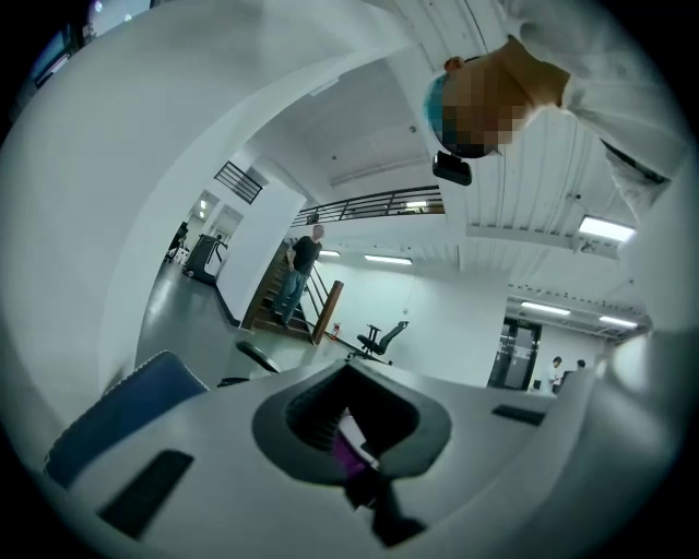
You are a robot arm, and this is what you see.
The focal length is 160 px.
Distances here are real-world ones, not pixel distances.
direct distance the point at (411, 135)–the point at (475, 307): 4.6m.
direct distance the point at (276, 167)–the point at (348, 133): 3.0m.
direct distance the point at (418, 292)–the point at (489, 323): 1.5m.
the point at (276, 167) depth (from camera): 5.3m.
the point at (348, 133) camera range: 4.0m.
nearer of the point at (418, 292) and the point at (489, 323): The point at (489, 323).
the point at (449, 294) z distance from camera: 2.9m.
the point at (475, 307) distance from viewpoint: 2.5m.
